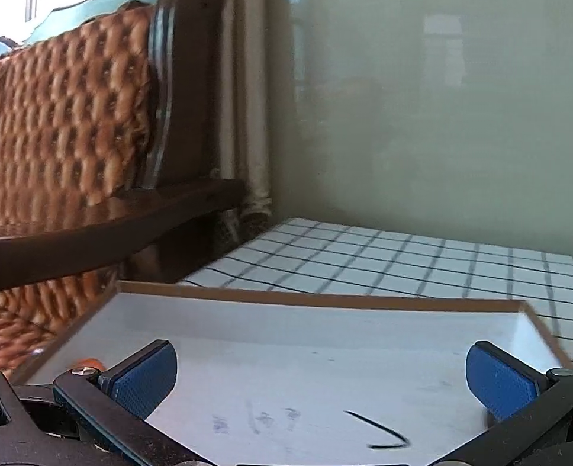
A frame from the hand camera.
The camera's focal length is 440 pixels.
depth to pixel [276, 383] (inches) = 12
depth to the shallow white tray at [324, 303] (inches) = 13
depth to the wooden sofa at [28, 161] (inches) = 28
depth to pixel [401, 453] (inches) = 9
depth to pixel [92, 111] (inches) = 24
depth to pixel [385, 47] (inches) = 24
